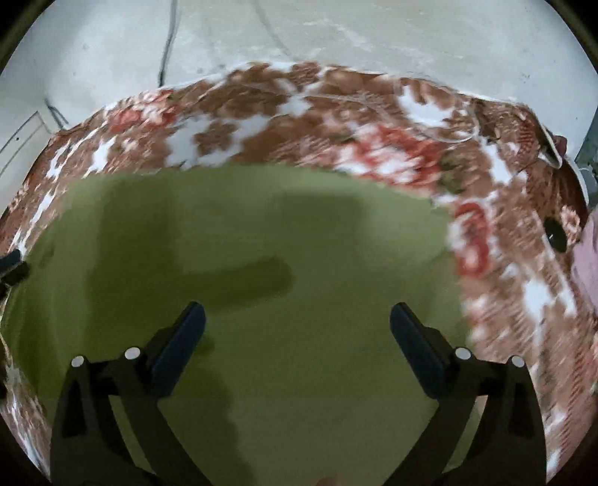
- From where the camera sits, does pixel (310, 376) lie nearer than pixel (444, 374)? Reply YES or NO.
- NO
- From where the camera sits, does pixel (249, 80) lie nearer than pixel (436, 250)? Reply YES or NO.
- NO
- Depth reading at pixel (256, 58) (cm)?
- 40.4 centimeters
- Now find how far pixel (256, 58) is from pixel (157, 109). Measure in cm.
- 26.7 centimeters
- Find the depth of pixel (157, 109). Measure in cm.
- 41.5 centimeters
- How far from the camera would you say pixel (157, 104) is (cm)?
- 42.4 centimeters
